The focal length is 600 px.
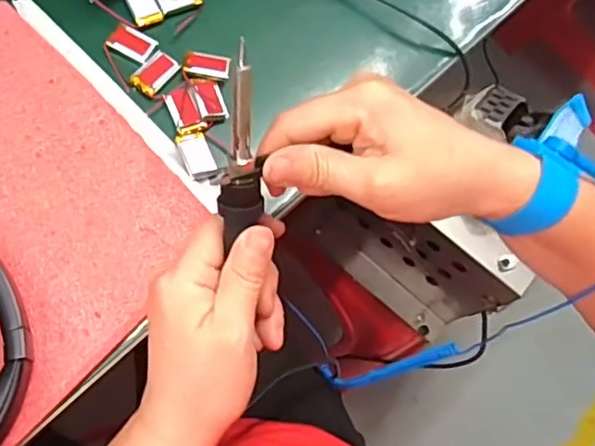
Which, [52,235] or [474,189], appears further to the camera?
[52,235]

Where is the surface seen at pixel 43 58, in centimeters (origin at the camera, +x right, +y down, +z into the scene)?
(-16.8, -10.9, 37.1)

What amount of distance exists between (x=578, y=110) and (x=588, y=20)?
4.618 feet

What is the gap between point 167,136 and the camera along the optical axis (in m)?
0.382

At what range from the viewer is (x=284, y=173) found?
11.28 inches

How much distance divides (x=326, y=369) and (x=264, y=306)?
12.43 inches

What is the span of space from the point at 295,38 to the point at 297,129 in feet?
0.563

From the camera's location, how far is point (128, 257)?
34.6 cm

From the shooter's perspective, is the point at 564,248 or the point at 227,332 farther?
the point at 564,248

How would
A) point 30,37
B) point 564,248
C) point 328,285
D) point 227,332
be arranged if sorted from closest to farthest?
point 227,332 → point 564,248 → point 30,37 → point 328,285

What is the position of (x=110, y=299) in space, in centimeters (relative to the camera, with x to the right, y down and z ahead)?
(-10.9, 4.4, 33.9)

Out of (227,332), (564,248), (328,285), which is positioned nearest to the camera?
(227,332)

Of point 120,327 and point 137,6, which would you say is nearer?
point 120,327

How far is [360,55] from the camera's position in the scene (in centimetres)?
45.1

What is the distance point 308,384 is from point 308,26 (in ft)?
1.117

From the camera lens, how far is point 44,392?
0.315 meters

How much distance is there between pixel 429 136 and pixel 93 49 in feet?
0.776

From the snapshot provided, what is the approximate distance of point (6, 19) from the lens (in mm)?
371

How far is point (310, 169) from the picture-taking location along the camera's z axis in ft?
0.948

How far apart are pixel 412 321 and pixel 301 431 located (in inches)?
9.62

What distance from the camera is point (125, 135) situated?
1.213 feet

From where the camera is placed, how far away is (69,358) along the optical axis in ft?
1.062

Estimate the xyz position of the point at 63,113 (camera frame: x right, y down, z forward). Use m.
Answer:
(-0.150, -0.070, 0.364)
